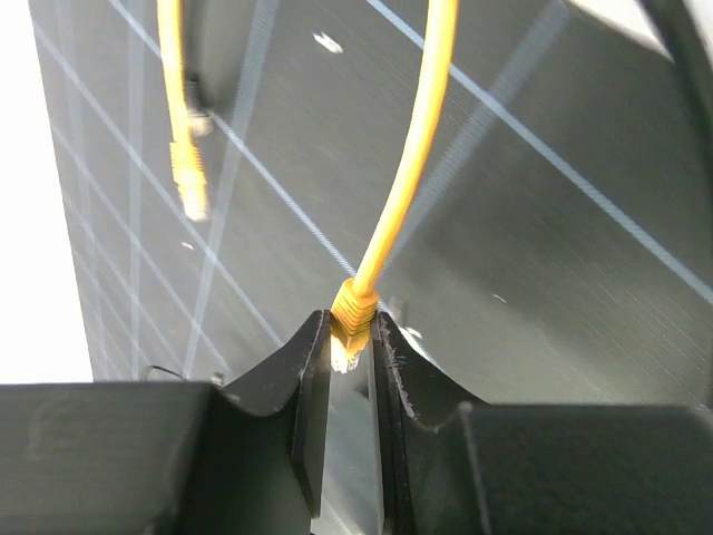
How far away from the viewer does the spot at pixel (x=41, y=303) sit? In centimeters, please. Approximately 71.0 cm.
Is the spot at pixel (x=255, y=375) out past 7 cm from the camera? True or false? True.
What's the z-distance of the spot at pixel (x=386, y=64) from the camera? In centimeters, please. Approximately 15.7 cm.
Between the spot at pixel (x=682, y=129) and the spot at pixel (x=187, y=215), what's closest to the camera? The spot at pixel (x=682, y=129).
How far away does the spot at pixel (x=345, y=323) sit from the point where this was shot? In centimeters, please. Approximately 13.7 cm.
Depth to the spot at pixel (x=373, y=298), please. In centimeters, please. Approximately 13.3 cm.
